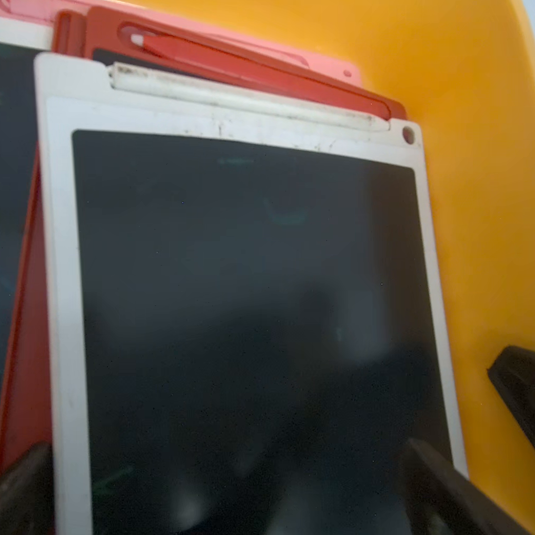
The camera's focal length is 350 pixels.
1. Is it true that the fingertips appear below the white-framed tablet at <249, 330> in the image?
yes
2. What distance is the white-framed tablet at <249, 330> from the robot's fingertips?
0.035 metres
